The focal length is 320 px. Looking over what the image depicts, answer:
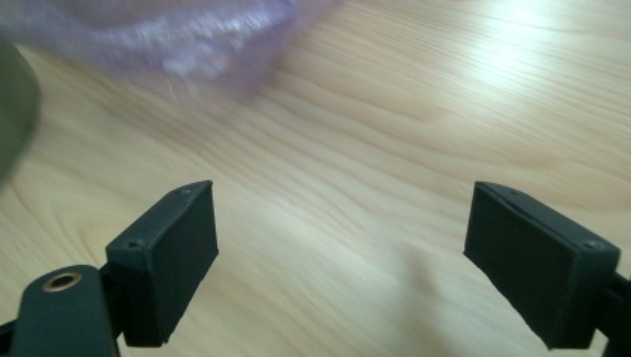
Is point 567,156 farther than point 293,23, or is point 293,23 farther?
point 293,23

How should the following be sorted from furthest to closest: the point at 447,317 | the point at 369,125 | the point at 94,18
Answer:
the point at 94,18
the point at 369,125
the point at 447,317

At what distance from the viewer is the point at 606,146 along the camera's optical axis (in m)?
0.15

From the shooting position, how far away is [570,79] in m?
0.17

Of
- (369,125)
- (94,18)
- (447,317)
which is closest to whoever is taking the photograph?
(447,317)

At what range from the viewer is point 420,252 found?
0.429 feet

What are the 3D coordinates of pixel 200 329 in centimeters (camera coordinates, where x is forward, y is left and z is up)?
(11.9, 4.2, -5.6)

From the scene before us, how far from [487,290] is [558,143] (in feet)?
0.28

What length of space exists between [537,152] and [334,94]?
0.10 meters

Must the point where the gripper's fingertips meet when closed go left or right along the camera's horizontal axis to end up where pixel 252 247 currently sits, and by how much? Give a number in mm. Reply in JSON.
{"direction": "left", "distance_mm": 34}

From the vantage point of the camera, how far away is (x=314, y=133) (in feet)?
0.52

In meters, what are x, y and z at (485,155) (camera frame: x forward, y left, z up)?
(0.152, -0.081, 0.011)

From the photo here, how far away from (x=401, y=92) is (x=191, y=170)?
113 millimetres

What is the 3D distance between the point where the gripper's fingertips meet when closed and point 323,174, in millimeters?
38

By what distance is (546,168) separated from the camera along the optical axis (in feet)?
0.49

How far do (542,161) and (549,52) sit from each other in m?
0.07

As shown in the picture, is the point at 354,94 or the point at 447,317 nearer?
the point at 447,317

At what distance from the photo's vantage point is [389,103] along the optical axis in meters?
0.17

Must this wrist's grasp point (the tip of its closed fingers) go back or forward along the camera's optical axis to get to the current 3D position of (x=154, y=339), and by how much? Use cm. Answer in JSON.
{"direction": "back", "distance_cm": 4.5}

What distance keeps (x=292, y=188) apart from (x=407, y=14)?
0.14 m

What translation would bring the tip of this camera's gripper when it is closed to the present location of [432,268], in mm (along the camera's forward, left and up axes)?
(16, -38, -27)

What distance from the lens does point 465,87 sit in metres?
0.17

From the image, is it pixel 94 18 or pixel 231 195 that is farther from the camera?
pixel 94 18

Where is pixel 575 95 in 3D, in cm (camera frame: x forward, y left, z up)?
(16.7, -13.6, 4.4)

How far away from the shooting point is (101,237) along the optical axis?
0.453 ft

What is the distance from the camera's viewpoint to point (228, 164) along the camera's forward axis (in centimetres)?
15.3

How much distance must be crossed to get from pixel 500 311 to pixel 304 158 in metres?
0.10
